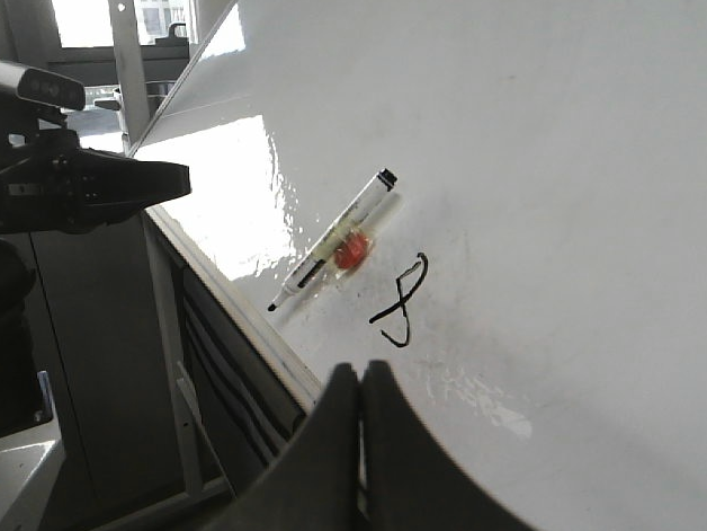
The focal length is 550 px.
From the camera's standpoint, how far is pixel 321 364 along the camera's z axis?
0.394 m

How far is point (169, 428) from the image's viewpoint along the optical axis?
1271mm

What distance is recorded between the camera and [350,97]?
1.720 ft

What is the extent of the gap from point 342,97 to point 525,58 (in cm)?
19.3

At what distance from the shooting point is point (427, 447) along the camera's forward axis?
7.9 cm

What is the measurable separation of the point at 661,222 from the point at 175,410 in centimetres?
113.3

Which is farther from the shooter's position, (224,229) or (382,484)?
(224,229)

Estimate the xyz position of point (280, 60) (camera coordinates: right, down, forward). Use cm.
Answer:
(-8.9, -25.2, 67.5)

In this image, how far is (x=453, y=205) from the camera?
37.5cm

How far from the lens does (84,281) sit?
1046 mm

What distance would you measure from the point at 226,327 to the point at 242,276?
0.161 ft

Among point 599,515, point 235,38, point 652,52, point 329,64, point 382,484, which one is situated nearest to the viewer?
point 382,484

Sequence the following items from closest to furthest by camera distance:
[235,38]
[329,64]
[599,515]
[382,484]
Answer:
1. [382,484]
2. [599,515]
3. [329,64]
4. [235,38]

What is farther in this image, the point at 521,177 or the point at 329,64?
the point at 329,64

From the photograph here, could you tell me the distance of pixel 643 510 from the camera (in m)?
0.236

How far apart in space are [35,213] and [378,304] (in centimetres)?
22.8

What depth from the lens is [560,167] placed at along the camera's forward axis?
33.7 centimetres

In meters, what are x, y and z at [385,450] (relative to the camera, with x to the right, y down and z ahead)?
(0.005, 0.026, 0.079)

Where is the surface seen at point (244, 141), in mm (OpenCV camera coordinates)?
(-129, -148, 655)

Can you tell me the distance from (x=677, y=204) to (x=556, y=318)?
8.2cm

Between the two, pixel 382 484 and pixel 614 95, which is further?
pixel 614 95

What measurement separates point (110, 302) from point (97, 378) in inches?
6.85

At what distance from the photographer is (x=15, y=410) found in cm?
50.0
